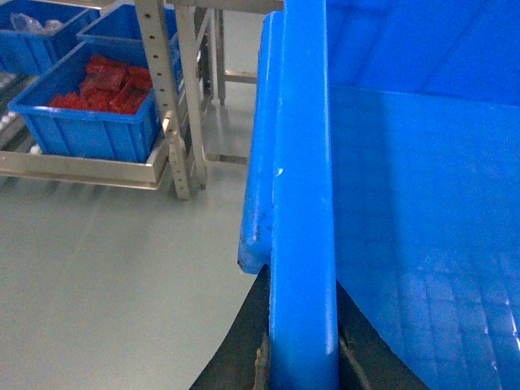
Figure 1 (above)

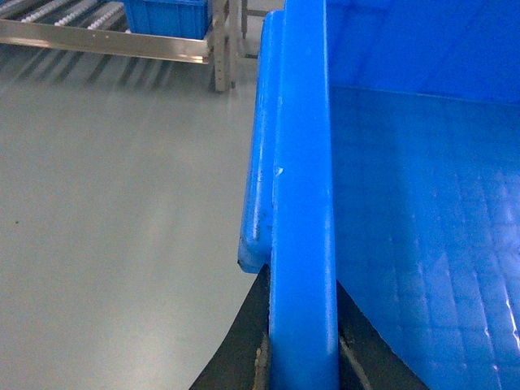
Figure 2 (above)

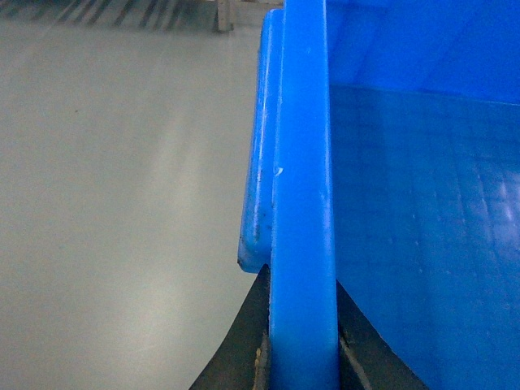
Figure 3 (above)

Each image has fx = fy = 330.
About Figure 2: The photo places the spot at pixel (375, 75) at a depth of 0.289 m.
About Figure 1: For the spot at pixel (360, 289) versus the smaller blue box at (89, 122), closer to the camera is the spot at pixel (360, 289).
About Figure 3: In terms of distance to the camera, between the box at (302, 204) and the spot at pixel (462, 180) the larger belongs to the spot at pixel (462, 180).
